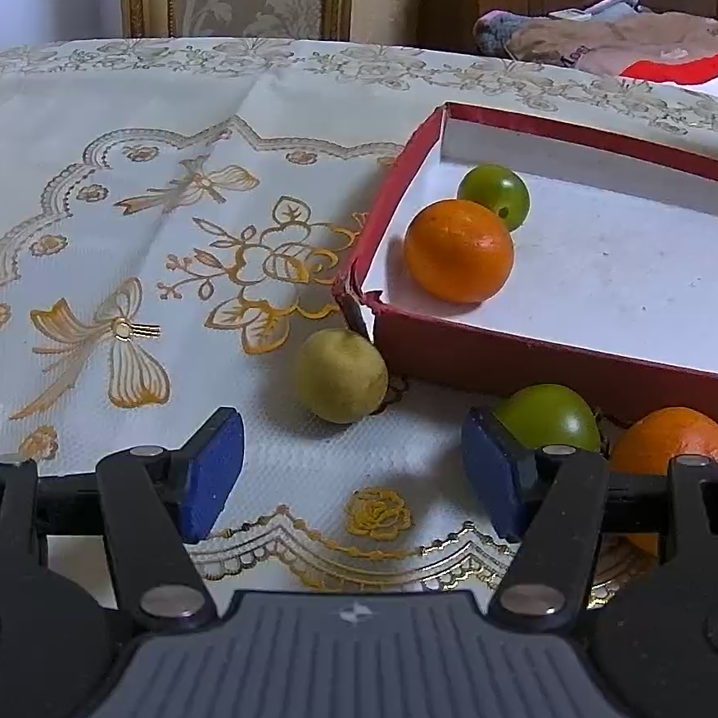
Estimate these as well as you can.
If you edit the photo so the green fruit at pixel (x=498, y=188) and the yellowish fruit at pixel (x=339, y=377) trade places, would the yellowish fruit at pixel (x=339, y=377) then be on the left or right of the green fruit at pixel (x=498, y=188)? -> Right
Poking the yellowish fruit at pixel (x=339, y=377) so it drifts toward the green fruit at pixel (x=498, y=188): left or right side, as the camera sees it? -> Left
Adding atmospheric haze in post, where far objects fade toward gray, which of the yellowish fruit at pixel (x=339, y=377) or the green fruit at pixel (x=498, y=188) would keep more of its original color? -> The yellowish fruit
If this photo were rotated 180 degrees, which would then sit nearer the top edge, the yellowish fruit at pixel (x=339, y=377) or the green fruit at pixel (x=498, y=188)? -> The yellowish fruit
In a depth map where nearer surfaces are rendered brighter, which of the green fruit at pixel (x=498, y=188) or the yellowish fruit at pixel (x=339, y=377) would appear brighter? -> The yellowish fruit
